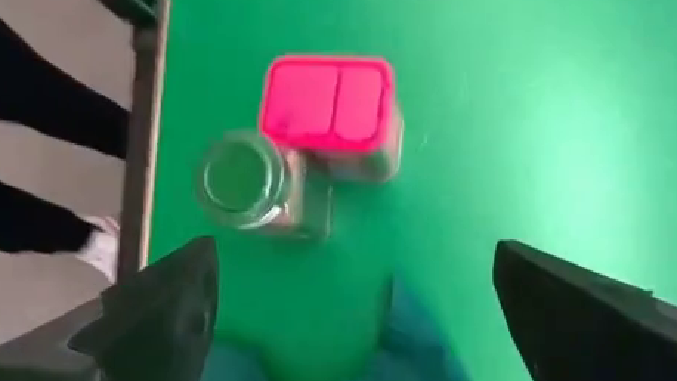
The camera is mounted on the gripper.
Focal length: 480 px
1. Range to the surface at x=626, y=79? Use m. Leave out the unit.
0.292
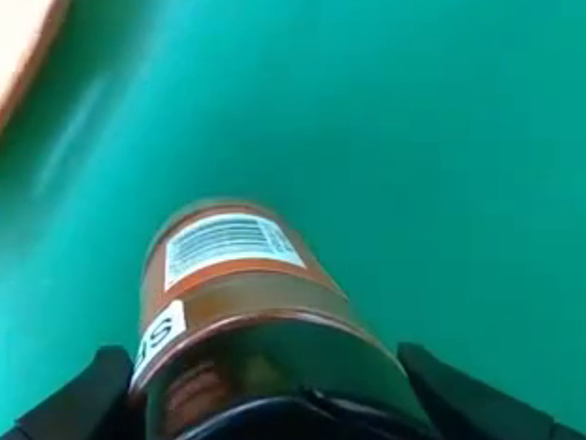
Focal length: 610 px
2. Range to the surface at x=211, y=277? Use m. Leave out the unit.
0.097
